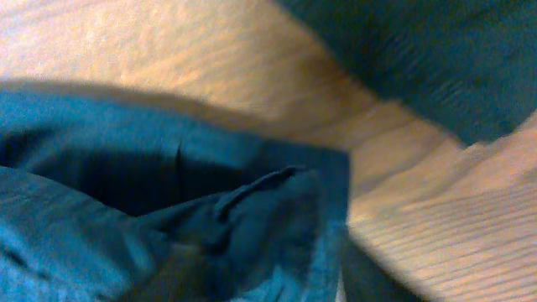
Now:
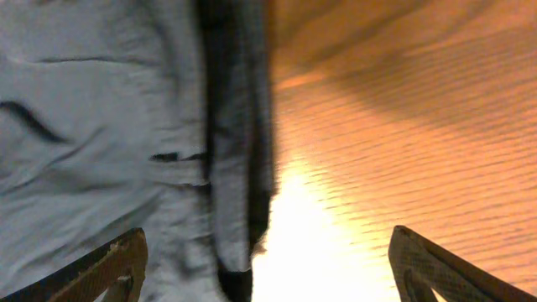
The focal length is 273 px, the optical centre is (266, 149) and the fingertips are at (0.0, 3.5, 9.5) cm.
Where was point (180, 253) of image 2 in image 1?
out of view
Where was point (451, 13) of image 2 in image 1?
[437, 174]
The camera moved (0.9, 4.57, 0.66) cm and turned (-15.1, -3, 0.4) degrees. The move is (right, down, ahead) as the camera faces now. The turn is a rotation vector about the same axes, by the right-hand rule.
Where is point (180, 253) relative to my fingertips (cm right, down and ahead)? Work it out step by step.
Same point in image 1: out of view, so can't triangulate
Depth by eye ≈ 19.0 cm
Right of the camera = (x - centre x) × depth / focal length = (180 - 266) × 19.0 / 273 = -6.0 cm
Down from the camera = (y - centre y) × depth / focal length = (253 - 149) × 19.0 / 273 = 7.2 cm
Offset = (right, down, depth) - fingertips = (-6.0, 7.2, 19.0) - (0.0, 3.5, 9.5) = (-6.0, 3.7, 9.5) cm
If I closed now, would that point be between the fingertips? no
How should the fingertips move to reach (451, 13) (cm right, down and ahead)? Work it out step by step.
Same point in image 1: (437, 174)
Lens distortion: small
Corrected for the turn = (437, 174) rotated by (15.1, 3, -0.4) degrees = (460, 100)
Disparity in y = 100 - 13 = 87 px
Pixels from centre = 100 - 149 = -49 px
Depth = (focal length × move down - pixels from centre × move ahead) / disparity = (273 × 4.57 - (-49) × 0.66) / 87 = (1247.61 - (-32.34)) / 87 = 1279.95 / 87 = 14.7 cm
Right of the camera ≈ 10.1 cm
Down from the camera ≈ -7.5 cm
Offset = (right, down, depth) - fingertips = (10.1, -7.5, 14.7) - (0.0, 3.5, 9.5) = (10.1, -11.0, 5.2) cm
If I closed now, would that point be between the fingertips? no
